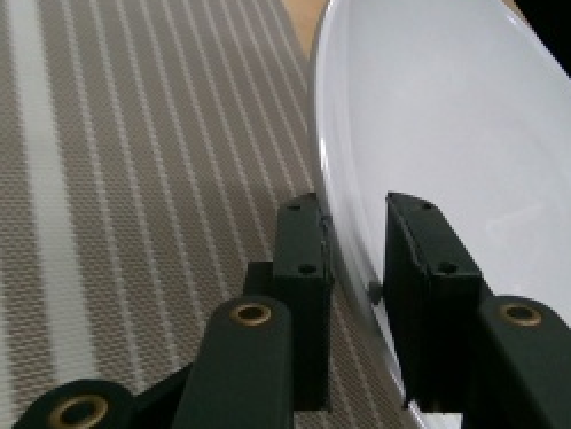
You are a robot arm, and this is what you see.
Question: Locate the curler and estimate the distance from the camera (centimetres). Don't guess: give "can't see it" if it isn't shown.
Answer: can't see it

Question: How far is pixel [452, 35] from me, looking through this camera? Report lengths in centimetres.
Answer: About 20 centimeters

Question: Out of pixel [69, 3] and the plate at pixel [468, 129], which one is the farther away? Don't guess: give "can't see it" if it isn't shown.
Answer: Pixel [69, 3]

